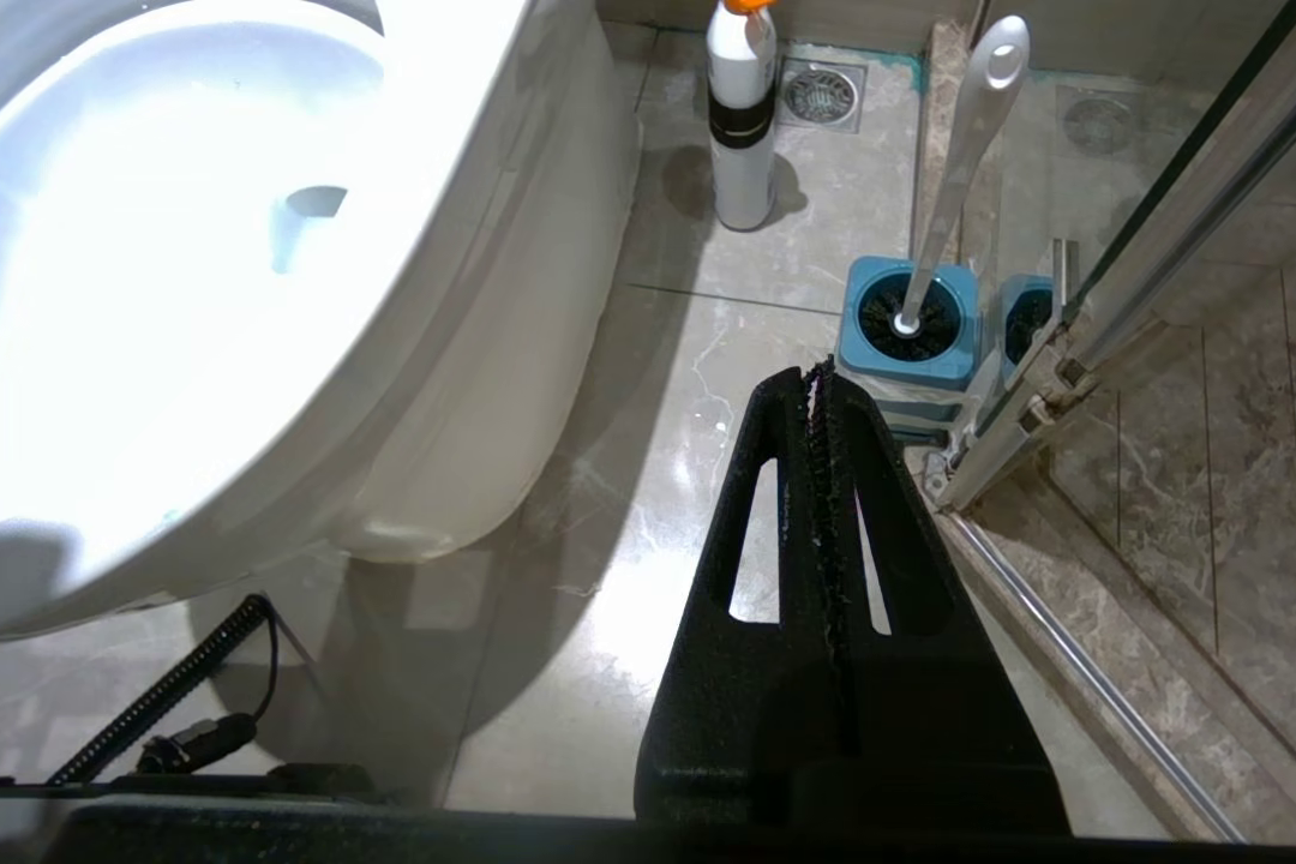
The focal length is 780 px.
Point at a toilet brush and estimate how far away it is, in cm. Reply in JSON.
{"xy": [912, 325], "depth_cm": 58.7}
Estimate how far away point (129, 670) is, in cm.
68.1
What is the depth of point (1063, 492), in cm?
66.8
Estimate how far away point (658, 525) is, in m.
0.713
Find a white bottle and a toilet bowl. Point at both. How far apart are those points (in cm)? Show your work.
White bottle: at (753, 82), depth ≈ 64.3 cm
Toilet bowl: at (299, 187), depth ≈ 57.7 cm
Gap in the image plane ≈ 36.0 cm
Depth gap = 64.3 − 57.7 = 6.6 cm
Straight-line distance = √(gap in the image plane² + depth gap²) = √(36.0² + 6.6²) = 36.6 cm
